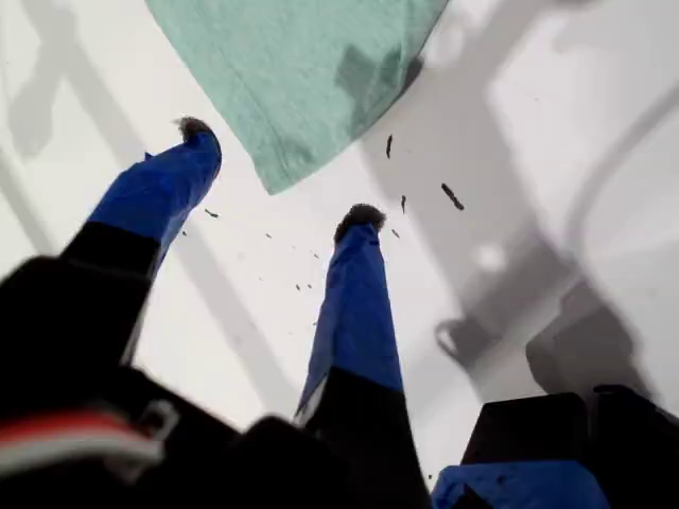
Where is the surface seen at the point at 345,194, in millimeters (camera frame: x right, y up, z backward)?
(4, 30, -259)

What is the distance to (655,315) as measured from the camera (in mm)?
212

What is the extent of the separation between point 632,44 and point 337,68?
0.380 feet

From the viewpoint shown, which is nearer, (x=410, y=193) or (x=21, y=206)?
(x=410, y=193)

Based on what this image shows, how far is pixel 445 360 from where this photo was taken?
265 millimetres

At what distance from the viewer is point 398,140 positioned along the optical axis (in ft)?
0.779

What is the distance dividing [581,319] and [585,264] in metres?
0.026

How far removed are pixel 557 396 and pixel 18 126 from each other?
1.215 ft

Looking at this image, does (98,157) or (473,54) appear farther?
(98,157)

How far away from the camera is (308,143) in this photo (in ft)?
0.844

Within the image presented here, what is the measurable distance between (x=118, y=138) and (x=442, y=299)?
8.50 inches

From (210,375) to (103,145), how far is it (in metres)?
0.164

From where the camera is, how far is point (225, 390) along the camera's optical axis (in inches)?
13.84

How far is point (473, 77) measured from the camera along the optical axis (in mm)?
214

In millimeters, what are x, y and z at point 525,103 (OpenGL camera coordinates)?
(75, 60, -208)

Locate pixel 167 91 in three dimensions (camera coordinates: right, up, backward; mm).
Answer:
(-93, 90, -288)

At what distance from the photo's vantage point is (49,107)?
0.337 meters

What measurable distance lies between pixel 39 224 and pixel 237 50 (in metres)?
0.224

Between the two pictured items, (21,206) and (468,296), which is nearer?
(468,296)

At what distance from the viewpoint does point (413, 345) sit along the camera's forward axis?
27.1cm

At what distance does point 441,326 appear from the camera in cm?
25.9
